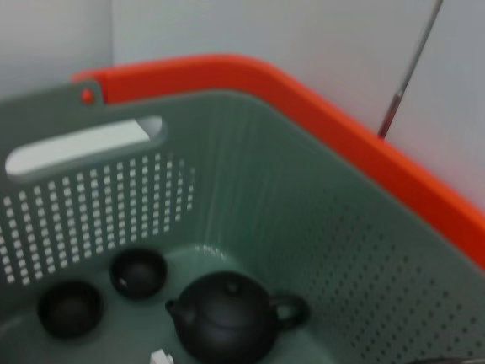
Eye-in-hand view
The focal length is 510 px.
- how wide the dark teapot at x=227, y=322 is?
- Approximately 8 cm
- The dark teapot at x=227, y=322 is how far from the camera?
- Approximately 39 cm
